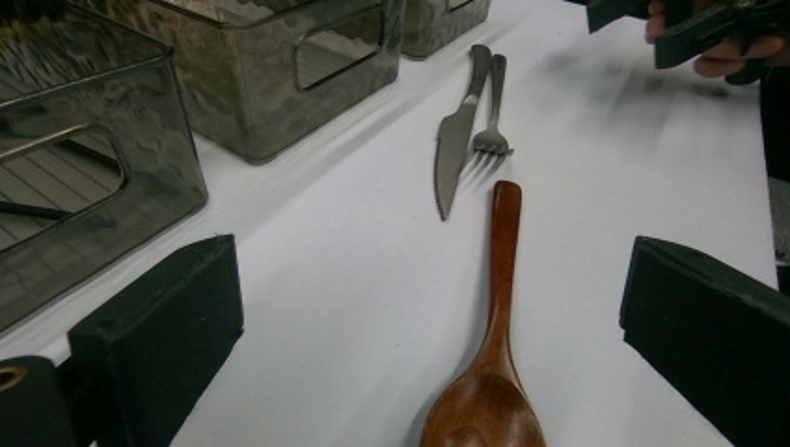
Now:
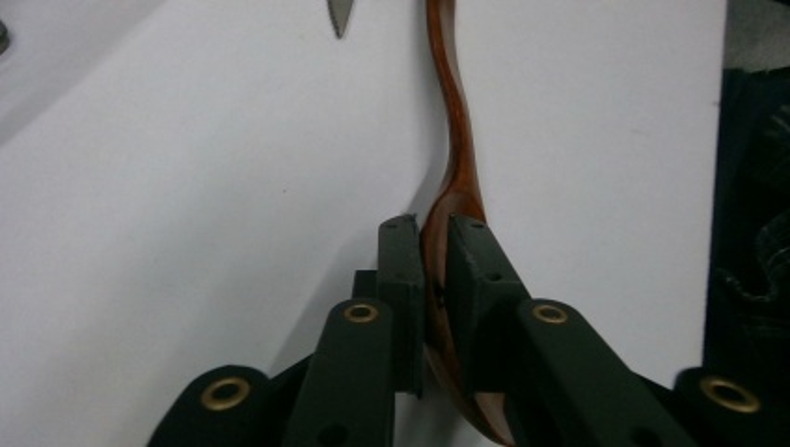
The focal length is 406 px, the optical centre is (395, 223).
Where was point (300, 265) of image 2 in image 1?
[406, 414]
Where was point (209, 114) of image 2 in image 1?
[340, 272]
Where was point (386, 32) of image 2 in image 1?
[480, 220]
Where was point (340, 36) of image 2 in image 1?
[444, 219]
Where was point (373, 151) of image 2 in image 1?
[469, 319]
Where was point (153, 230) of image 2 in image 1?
[290, 364]
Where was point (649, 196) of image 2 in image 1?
hidden
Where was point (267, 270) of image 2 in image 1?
[378, 415]
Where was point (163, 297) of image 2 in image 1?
[291, 425]
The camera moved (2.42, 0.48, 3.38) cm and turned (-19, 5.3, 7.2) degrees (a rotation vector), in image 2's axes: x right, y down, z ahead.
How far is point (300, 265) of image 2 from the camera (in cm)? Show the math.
Match in image 1: (406, 414)
Lens distortion: small
Corrected for the turn = (406, 414) rotated by (19, -5.3, -7.2) degrees = (383, 267)
Disparity in x = 383 - 300 = 83 px
Pixels from centre = 383 - 395 = -12 px
Depth = (focal length × move right - pixels from centre × move ahead) / disparity = (406 × 2.42 - (-12) × 3.38) / 83 = (982.52 - (-40.56)) / 83 = 1023.08 / 83 = 12.3 cm
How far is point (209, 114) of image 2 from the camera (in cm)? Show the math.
Match in image 1: (340, 272)
Lens distortion: small
Corrected for the turn = (340, 272) rotated by (19, -5.3, -7.2) degrees = (298, 145)
Disparity in x = 298 - 209 = 89 px
Pixels from centre = 298 - 395 = -97 px
Depth = (focal length × move right - pixels from centre × move ahead) / disparity = (406 × 2.42 - (-97) × 3.38) / 89 = (982.52 - (-327.86)) / 89 = 1310.38 / 89 = 14.7 cm
